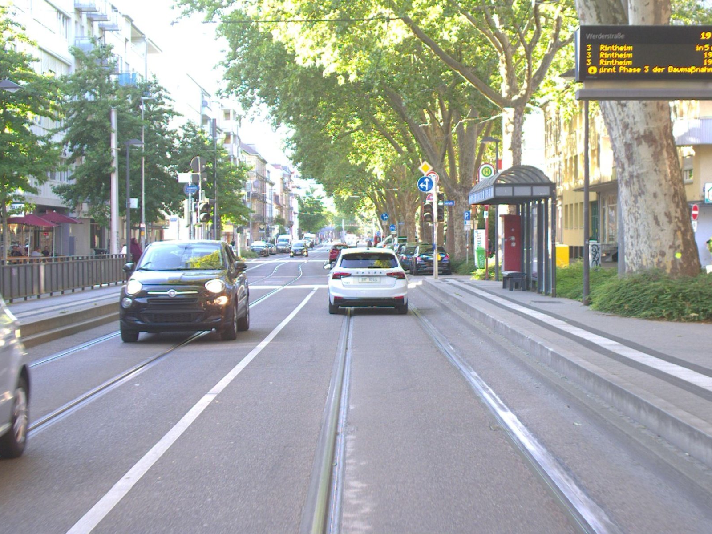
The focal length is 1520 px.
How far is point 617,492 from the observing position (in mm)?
9233

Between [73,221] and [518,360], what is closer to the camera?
[518,360]

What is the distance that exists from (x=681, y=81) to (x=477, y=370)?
433 centimetres

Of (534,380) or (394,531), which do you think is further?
(534,380)

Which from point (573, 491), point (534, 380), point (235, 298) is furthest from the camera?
point (235, 298)

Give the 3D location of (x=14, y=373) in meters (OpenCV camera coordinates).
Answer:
(-2.32, 0.71, 10.38)

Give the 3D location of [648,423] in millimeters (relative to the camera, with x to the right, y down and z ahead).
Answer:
(2208, 1175, 11482)

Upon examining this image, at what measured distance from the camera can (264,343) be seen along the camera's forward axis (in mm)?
22787

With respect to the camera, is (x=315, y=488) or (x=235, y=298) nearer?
(x=315, y=488)

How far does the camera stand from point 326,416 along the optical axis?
1350cm

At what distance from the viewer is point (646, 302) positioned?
24.6m

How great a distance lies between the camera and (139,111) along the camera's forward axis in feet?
250

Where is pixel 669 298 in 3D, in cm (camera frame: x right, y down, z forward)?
(500, 50, 2427)

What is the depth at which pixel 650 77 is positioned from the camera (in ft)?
53.4

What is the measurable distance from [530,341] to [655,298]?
4.87m

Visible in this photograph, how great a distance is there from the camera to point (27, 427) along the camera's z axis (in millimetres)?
10668

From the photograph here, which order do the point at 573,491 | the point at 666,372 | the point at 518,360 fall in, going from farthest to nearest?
the point at 518,360
the point at 666,372
the point at 573,491

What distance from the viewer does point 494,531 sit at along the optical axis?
8125mm

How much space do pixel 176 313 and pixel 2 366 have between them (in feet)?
45.4

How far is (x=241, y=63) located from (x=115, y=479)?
228 ft

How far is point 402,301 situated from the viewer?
3209 cm

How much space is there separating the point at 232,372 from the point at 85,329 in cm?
842

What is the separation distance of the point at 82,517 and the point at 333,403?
20.4ft
